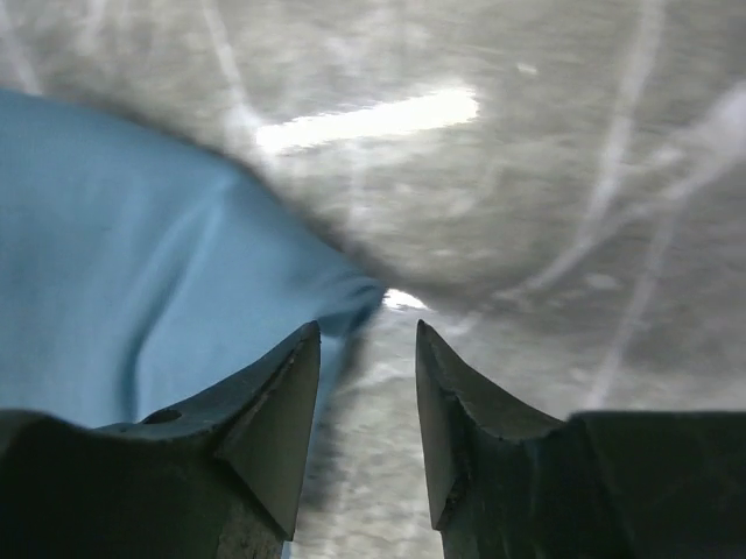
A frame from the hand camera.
Q: Find the left/right offset of the teal cloth at (156, 270) relative to the tips of the gripper. Report lengths in cm. Use a full sentence.
A: The arm's lateral step to align the jaws with the teal cloth at (156, 270) is 8 centimetres to the left.
Q: Along the gripper's pointing direction, how far is the fingertip plane from the teal cloth at (156, 270)? Report lengths in cm. Use a full sentence.
A: Moving straight along its axis, the tool tip reaches the level of the teal cloth at (156, 270) after 4 centimetres.
